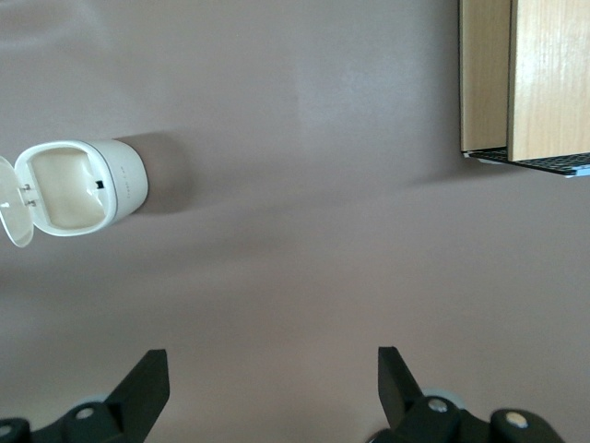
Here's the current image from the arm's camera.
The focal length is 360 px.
### which is deeper the spot at (65, 28) or the spot at (498, 77)
The spot at (65, 28).

### Can you tell how far the spot at (336, 258) is from the camera? Roughly is fine. Don't use digits.
Sixty-three centimetres.

### If you stretched a string from the spot at (392, 150) straight to the spot at (88, 209), how long would it be? Roughly is fine. Don't use digits.
Forty-eight centimetres.

